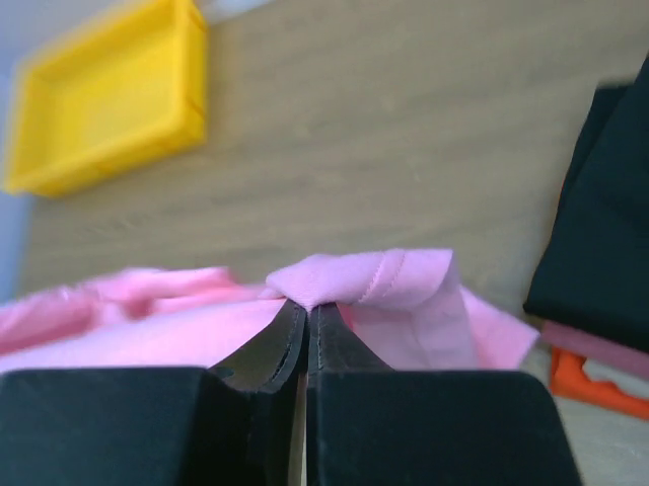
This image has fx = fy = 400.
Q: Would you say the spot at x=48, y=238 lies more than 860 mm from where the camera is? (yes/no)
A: No.
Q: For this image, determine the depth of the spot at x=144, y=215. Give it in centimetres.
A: 55.7 cm.
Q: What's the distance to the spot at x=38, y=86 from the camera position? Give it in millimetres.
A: 701 mm.
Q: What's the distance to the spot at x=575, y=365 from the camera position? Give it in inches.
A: 11.7 in.
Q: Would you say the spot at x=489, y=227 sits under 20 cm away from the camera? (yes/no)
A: No.
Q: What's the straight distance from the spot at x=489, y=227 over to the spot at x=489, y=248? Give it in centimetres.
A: 2.0 cm.
